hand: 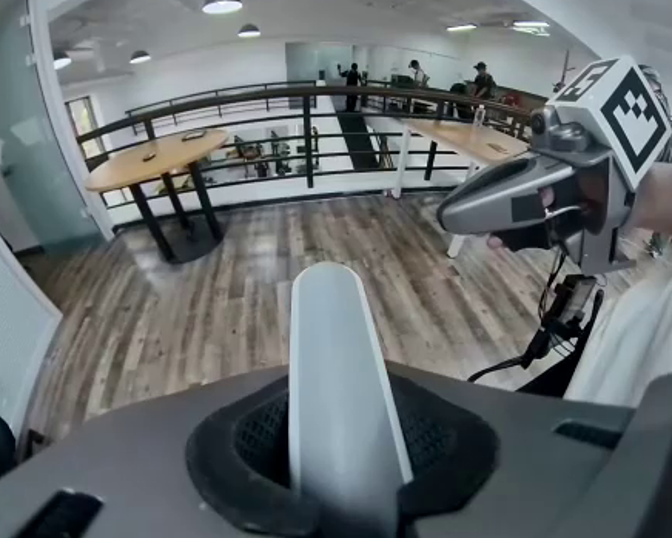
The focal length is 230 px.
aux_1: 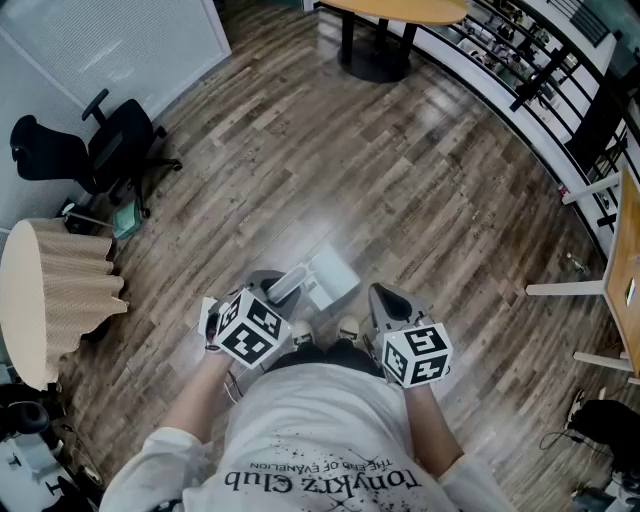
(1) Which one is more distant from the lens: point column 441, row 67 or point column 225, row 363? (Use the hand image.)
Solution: point column 441, row 67
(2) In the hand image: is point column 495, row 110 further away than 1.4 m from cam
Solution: yep
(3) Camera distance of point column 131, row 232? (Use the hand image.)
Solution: 1.73 m
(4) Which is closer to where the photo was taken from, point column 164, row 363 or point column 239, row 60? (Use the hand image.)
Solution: point column 164, row 363
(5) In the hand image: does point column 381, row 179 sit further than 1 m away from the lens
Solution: yep
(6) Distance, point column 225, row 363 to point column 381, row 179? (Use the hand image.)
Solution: 2.07 m
